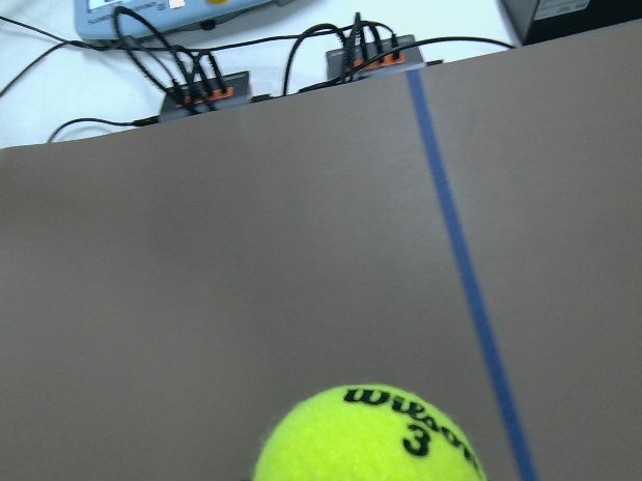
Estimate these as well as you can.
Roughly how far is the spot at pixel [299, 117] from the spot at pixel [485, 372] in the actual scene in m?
0.243 m
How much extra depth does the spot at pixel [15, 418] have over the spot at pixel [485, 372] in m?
0.056 m
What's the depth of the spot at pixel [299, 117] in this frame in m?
0.399 m
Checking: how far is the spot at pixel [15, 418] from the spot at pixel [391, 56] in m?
0.432 m
